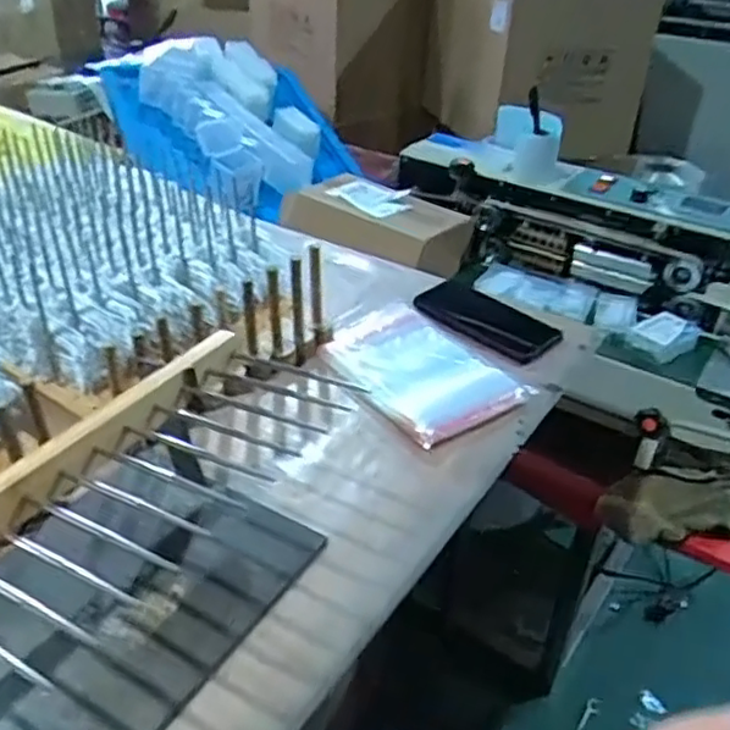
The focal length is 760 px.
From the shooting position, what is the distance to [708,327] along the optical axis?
105.3cm

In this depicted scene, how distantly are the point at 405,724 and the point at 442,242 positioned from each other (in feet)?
2.642

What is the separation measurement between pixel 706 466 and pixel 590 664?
1.737ft

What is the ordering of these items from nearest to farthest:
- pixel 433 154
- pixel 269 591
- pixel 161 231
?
1. pixel 269 591
2. pixel 161 231
3. pixel 433 154

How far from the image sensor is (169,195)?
2.917 ft

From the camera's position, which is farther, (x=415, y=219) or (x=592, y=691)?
(x=592, y=691)

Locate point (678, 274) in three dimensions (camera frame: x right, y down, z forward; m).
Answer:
(0.444, -0.129, 1.074)

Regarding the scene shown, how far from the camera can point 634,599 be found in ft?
4.694

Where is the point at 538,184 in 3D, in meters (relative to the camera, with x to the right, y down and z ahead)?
(0.283, -0.293, 1.234)

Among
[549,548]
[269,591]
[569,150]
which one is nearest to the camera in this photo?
[269,591]

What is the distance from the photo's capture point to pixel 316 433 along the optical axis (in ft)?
2.410

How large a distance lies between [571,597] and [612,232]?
2.299 feet

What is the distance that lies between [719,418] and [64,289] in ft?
2.551

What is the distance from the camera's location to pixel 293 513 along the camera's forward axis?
0.640 metres

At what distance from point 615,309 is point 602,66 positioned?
125.5 cm

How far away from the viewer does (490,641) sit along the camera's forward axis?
134.4cm

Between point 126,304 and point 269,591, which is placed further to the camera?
point 126,304

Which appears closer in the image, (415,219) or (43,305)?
(43,305)

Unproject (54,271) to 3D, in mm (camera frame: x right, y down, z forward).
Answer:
(-307, -92, 749)

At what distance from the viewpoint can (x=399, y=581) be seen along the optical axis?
581mm

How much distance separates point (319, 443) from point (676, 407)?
0.505m

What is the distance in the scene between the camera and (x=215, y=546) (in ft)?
1.969

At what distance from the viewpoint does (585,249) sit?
1.119 meters
